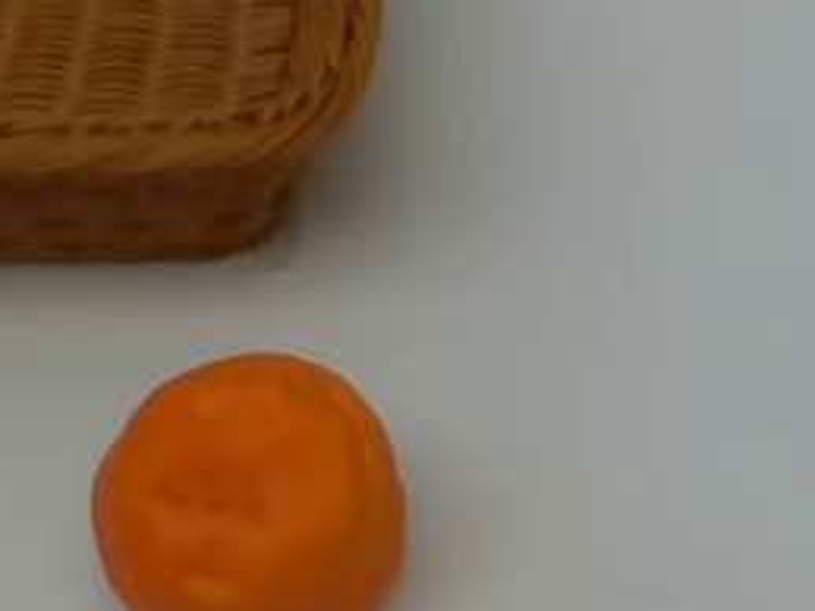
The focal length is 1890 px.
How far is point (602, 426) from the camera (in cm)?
49.4
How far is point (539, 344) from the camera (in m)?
0.517
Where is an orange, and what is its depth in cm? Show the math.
Pixel: (247, 511)
Edge pixels: (102, 554), (398, 469)
Apparent size = sqrt((398 - 102)^2 + (554 - 469)^2) = 308 px
Physical size: about 7.1 cm
Depth = focal length * physical size / apparent size = 1890 * 7.1 / 308 = 43.6 cm
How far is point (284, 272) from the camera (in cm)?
54.6
